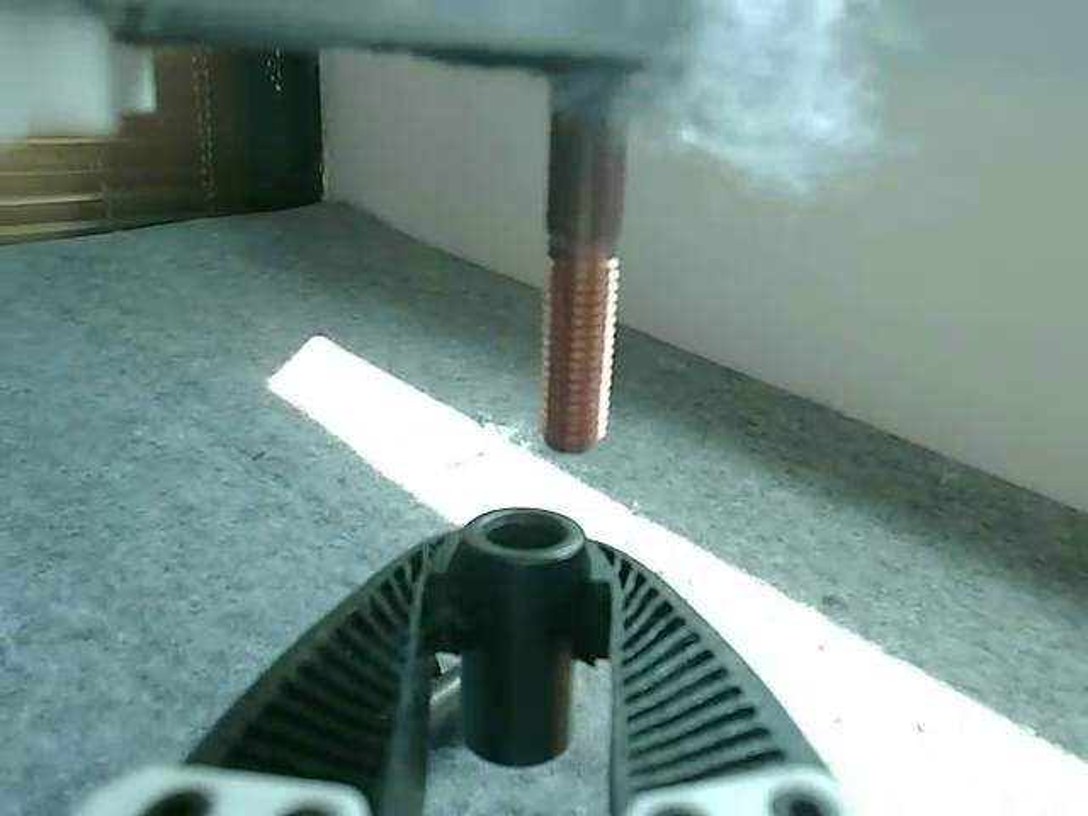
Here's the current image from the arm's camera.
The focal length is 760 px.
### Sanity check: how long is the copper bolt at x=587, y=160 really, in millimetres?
Somewhere around 43 millimetres.

